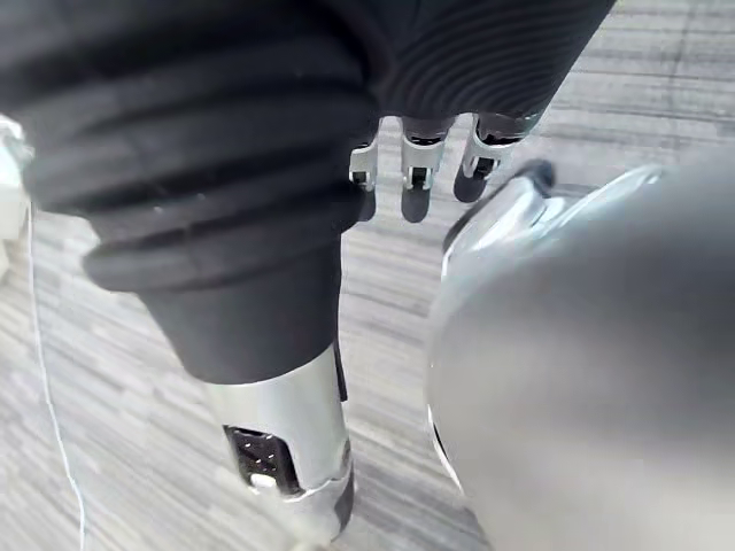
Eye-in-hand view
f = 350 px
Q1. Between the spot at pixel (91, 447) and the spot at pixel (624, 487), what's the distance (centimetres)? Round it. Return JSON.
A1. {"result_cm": 130}

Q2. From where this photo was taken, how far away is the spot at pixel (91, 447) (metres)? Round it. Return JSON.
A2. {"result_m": 0.99}

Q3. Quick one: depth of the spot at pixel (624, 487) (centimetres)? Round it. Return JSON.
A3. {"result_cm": 8}

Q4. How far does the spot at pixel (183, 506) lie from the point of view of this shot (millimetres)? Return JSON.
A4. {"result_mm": 849}

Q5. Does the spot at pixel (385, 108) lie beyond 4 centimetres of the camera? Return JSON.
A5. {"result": true}

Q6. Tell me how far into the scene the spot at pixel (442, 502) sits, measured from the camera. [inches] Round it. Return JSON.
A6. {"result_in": 24}

